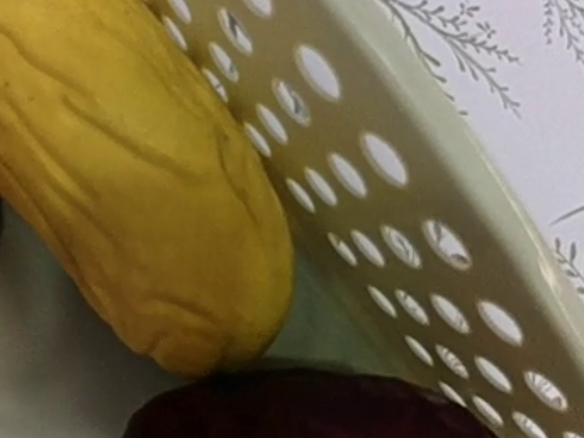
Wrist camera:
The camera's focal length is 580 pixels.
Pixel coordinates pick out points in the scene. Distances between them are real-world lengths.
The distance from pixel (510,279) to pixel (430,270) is 1.9 cm.
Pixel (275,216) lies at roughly 10.6 cm from the camera.
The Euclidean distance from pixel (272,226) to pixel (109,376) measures 6.2 cm.
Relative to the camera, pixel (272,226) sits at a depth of 10.5 cm.
